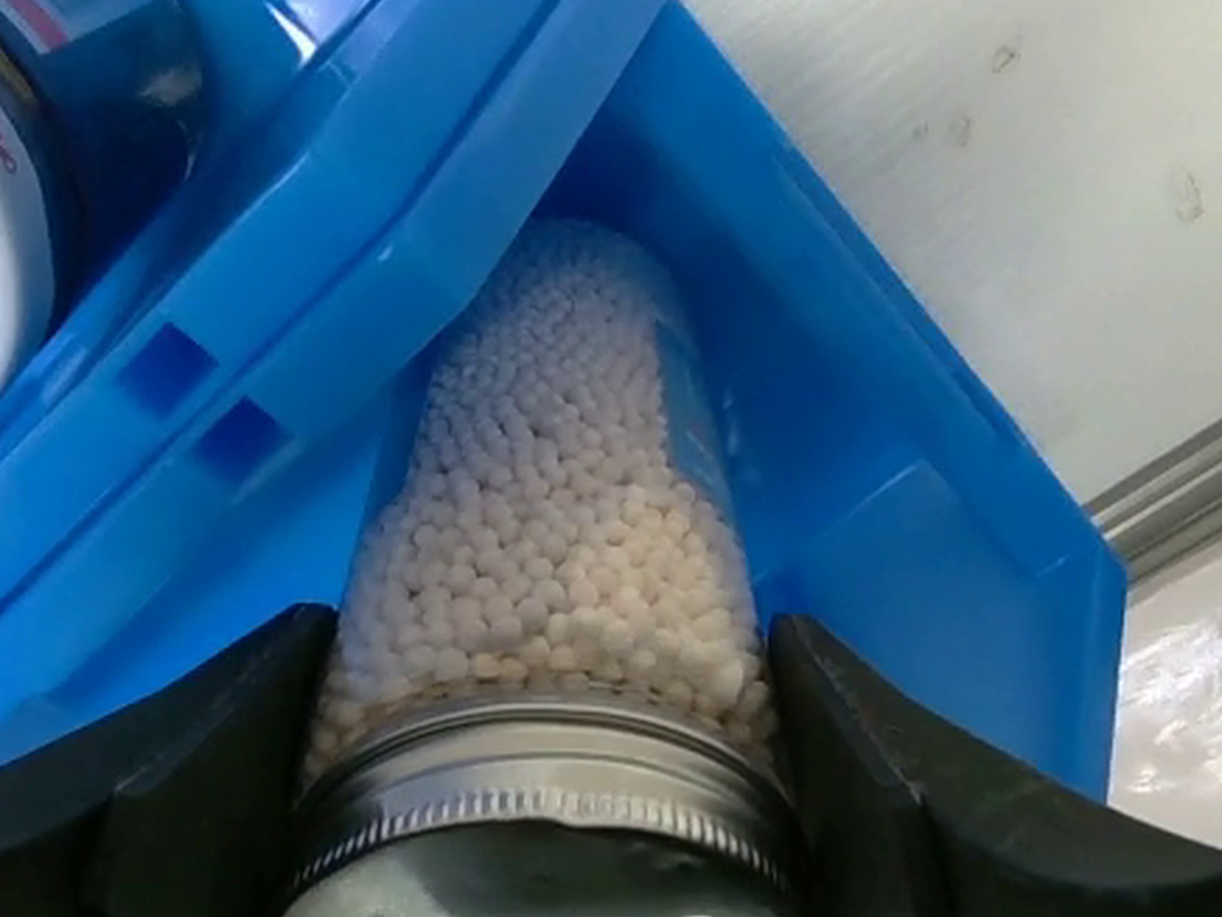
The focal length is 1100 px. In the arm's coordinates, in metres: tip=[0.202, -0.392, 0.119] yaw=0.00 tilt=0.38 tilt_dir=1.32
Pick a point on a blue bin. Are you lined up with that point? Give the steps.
Blue bin: pixel (892, 475)
Spot straight below the gripper: (550, 636)
Offset right in the image ≈ 0.085 m
Offset up in the image ≈ -0.031 m, ignoring height (the point only appears above the landing spot because of the viewpoint)
Image right, in the arm's axes = (cos(yaw), sin(yaw)) = (cos(0.00), sin(0.00)) = (1.000, 0.000)
Image up, in the arm's axes = (-sin(yaw), cos(yaw)) = (0.000, 1.000)
Move = offset right × image right + offset up × image up = 0.085 × (1.000, 0.000) + (-0.031) × (0.000, 1.000) = (0.085, -0.031) m
Target = tip + move = (0.202, -0.392) + (0.085, -0.031) = (0.287, -0.423) m
Distance to move = √(0.085² + (-0.031)²) = 0.090 m
Lined up (within 0.02 m)? 0.090 ≥ 0.02, so no
